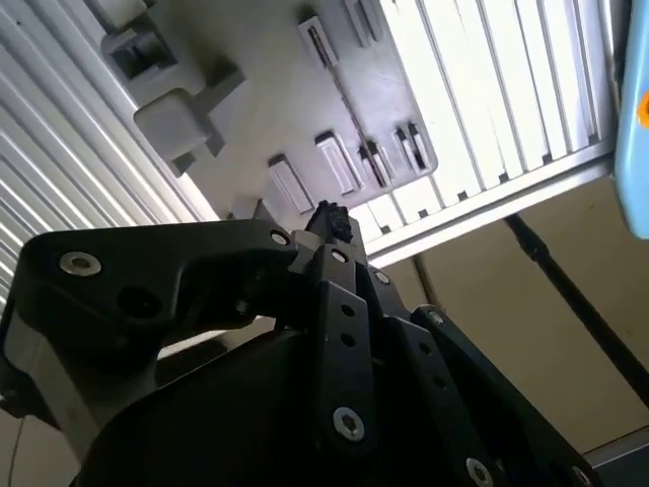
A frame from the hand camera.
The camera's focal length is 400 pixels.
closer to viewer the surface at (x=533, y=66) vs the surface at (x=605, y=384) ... The surface at (x=533, y=66).
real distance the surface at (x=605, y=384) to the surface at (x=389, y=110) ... 1904 millimetres.
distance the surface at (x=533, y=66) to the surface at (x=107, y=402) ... 367 millimetres.
